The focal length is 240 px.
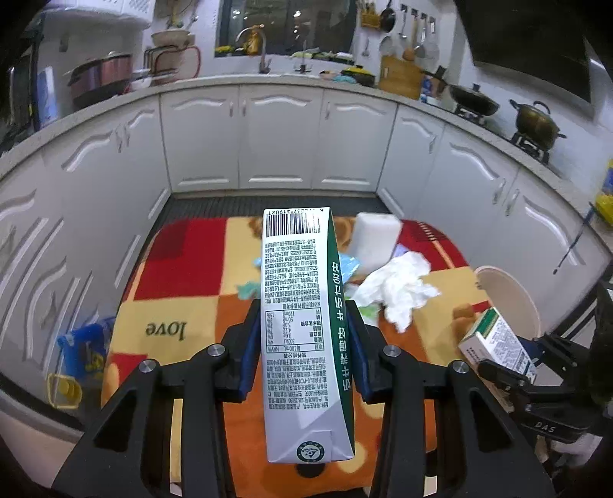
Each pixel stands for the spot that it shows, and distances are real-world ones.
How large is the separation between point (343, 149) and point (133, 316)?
137.2 centimetres

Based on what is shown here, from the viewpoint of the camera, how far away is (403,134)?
1151 millimetres

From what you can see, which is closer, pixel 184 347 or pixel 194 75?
pixel 184 347

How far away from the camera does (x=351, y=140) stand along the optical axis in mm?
1289

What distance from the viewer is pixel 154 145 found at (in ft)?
3.233

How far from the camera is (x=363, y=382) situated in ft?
0.226

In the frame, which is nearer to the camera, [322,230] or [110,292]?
[322,230]

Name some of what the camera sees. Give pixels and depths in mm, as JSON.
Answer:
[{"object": "tabletop", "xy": [169, 307], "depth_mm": 260}, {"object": "milk carton", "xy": [303, 330], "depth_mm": 95}]

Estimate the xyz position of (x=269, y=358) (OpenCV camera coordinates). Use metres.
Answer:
(-0.014, 0.045, 0.091)

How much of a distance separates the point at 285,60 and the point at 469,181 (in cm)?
145.0

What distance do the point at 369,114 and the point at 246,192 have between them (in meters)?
0.902

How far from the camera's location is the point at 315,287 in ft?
0.340

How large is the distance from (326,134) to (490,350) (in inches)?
52.85

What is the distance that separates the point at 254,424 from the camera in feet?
0.574

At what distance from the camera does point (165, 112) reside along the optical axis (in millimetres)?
969

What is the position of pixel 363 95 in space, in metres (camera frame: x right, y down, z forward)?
(0.342, -0.883, 1.099)

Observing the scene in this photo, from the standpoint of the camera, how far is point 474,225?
74.0cm

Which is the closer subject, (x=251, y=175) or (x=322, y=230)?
(x=322, y=230)
